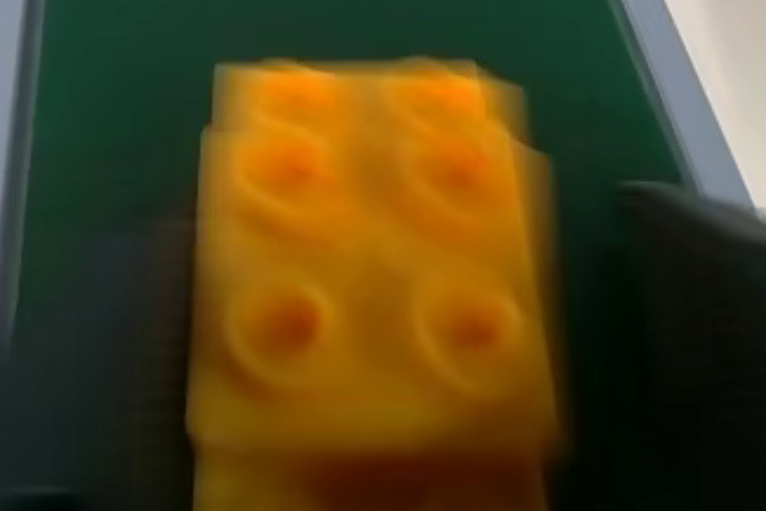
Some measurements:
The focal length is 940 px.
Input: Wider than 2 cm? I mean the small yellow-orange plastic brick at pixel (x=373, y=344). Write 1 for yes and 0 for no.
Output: 1
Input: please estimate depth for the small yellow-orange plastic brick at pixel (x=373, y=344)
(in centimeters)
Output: 8.3 cm.
